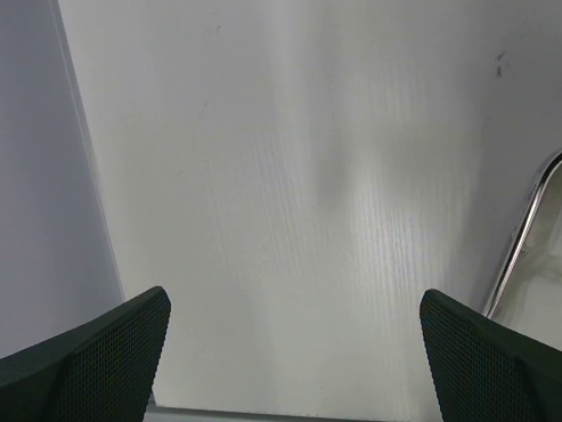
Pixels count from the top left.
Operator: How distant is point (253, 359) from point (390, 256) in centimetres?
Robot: It's about 13.9 cm.
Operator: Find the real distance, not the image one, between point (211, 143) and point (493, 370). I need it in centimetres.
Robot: Estimated: 25.6 cm.
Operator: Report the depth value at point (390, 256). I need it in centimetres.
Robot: Looks like 29.1 cm.
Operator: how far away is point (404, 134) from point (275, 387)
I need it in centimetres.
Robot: Best guess: 21.4 cm.
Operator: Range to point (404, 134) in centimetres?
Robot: Maybe 27.2 cm.
